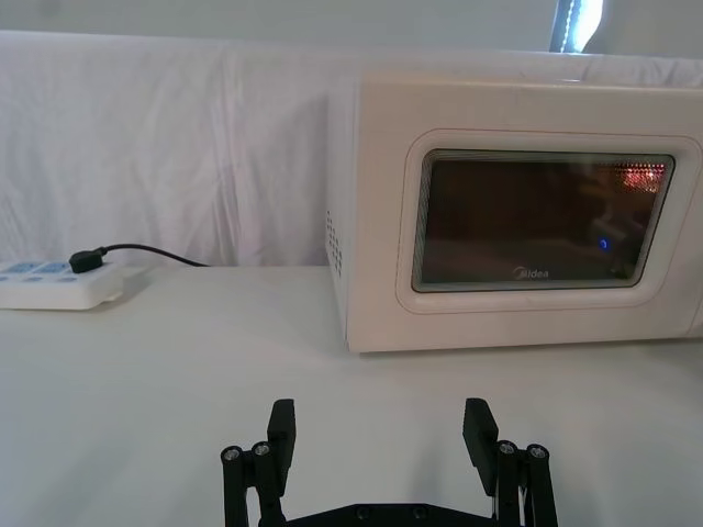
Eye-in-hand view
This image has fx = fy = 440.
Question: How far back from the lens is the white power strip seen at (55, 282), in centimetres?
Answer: about 46.4 centimetres

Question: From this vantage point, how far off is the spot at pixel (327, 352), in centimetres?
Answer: about 41.8 centimetres

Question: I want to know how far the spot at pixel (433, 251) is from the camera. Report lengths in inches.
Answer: about 14.6 inches

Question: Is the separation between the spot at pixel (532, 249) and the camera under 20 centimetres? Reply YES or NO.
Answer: NO

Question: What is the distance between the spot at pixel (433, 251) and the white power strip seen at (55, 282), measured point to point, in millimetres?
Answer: about 401 millimetres

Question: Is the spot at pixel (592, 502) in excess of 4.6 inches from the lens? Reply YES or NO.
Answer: YES

